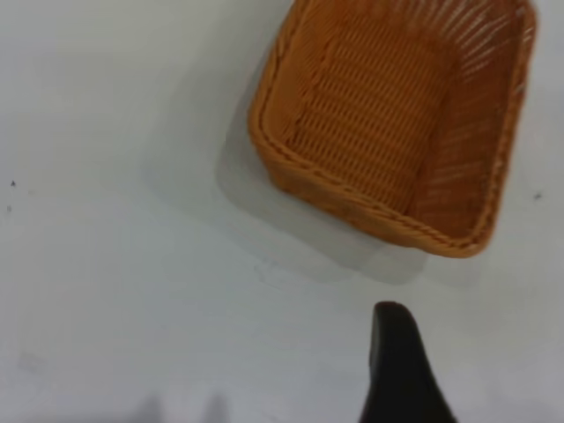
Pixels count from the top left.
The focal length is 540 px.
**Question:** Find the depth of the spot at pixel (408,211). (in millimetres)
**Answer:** 473 mm

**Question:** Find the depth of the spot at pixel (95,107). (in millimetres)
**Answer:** 446 mm

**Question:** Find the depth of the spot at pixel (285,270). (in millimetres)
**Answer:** 437 mm

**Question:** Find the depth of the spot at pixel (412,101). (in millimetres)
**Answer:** 516 mm

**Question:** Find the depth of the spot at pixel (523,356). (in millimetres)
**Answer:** 467 mm

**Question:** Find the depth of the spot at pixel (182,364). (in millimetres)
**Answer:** 390 mm

